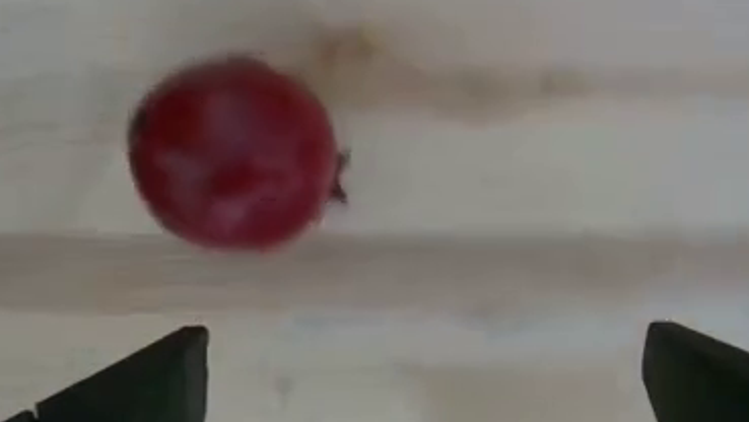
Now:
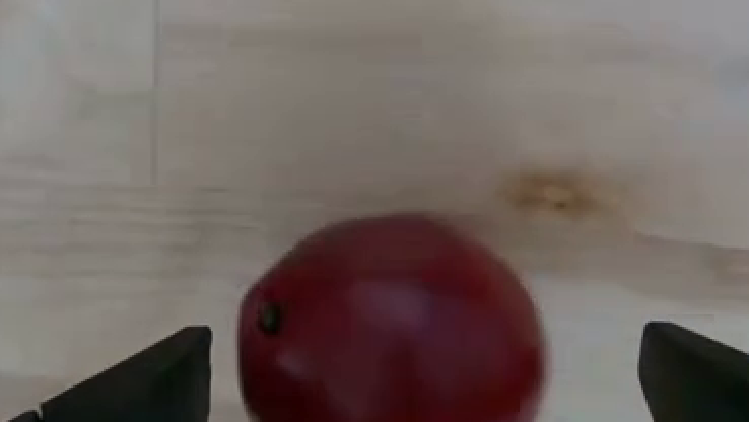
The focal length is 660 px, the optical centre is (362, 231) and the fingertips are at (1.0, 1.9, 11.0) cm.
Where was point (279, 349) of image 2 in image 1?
[153, 147]
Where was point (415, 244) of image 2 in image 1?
[237, 73]
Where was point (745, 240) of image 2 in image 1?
[478, 64]
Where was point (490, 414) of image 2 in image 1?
[287, 174]
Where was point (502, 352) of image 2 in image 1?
[297, 138]
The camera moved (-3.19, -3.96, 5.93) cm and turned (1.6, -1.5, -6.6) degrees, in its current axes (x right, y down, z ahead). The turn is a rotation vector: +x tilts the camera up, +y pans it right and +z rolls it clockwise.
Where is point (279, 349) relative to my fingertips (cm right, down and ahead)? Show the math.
Match in image 1: (153, 147)
Lens distortion: small
Corrected for the turn = (153, 147) rotated by (-1.6, 1.5, 6.6) degrees = (182, 144)
Shift in y = 144 - 349 = -205 px
Pixels from centre = 144 - 231 = -87 px
Depth = (focal length * move down - pixels from centre * move ahead) / shift = (660 * (-3.96) - (-87) * 5.93) / (-205) = (-2613.6 - (-515.91)) / (-205) = -2097.69 / (-205) = 10.2 cm
Right of the camera = (x - centre x) * depth / focal length = (279 - 362) * 10.2 / 660 = -1.3 cm
Down from the camera = (y - centre y) * depth / focal length = (349 - 231) * 10.2 / 660 = 1.8 cm
From the fingertips = (right, down, depth) - fingertips = (-1.3, 1.8, 10.2) - (1.0, 1.9, 11.0) = (-2.3, -0.1, -0.8) cm
Is that point where the fingertips would close? maybe
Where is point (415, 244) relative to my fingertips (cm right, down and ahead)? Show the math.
Match in image 1: (237, 73)
Lens distortion: small
Corrected for the turn = (237, 73) rotated by (-1.6, 1.5, 6.6) degrees = (273, 81)
Shift in y = 81 - 244 = -163 px
Pixels from centre = 81 - 231 = -150 px
Depth = (focal length * move down - pixels from centre * move ahead) / shift = (660 * (-3.96) - (-150) * 5.93) / (-163) = (-2613.6 - (-889.5)) / (-163) = -1724.1 / (-163) = 10.6 cm
Right of the camera = (x - centre x) * depth / focal length = (415 - 362) * 10.6 / 660 = 0.9 cm
Down from the camera = (y - centre y) * depth / focal length = (244 - 231) * 10.6 / 660 = 0.2 cm
From the fingertips = (right, down, depth) - fingertips = (0.9, 0.2, 10.6) - (1.0, 1.9, 11.0) = (-0.1, -1.7, -0.4) cm
Is that point where the fingertips would close? maybe
